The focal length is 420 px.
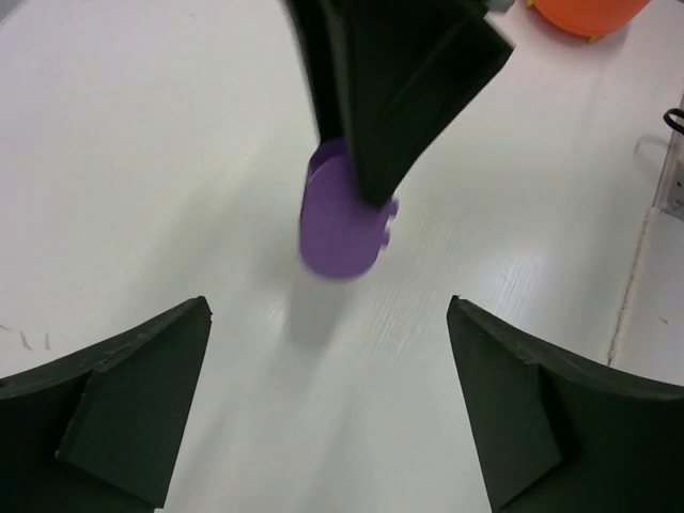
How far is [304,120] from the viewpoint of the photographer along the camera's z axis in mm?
437

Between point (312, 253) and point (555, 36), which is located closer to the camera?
point (312, 253)

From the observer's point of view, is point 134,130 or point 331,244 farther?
point 134,130

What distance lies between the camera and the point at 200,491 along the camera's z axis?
0.331m

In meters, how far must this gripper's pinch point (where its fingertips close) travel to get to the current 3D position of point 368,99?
0.077

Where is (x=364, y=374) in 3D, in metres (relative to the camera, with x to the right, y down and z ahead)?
(0.017, 0.105, 0.373)

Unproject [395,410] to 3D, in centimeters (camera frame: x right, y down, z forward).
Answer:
(4.4, 13.5, 36.8)

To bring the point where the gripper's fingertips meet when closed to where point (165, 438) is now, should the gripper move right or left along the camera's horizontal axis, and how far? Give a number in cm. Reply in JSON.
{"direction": "left", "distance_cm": 4.2}

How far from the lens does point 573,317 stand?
41.5cm

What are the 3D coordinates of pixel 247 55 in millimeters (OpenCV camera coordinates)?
(-107, -219, 451)

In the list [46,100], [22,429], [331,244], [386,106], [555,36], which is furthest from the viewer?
[555,36]

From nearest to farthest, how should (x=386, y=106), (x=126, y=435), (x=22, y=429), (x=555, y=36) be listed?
(x=22, y=429) → (x=126, y=435) → (x=386, y=106) → (x=555, y=36)

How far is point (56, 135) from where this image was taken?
0.397m

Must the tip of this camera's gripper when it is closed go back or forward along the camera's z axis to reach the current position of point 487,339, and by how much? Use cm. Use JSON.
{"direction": "back", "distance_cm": 4.2}

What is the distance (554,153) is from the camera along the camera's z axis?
18.41 inches

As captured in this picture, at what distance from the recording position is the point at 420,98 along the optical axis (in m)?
0.157

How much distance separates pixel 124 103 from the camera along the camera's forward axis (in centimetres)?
41.6

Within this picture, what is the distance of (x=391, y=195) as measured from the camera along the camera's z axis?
0.177 m

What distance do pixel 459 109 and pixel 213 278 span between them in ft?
0.928

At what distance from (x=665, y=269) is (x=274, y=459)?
437mm

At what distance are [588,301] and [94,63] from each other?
1.835 ft

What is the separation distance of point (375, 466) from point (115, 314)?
0.258 m

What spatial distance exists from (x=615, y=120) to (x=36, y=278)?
0.630 meters

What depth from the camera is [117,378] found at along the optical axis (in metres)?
0.089

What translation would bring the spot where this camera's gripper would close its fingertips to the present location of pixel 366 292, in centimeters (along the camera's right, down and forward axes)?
(2.5, 1.4, 24.5)

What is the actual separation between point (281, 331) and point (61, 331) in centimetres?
18.4

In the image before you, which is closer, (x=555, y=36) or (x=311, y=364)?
(x=311, y=364)
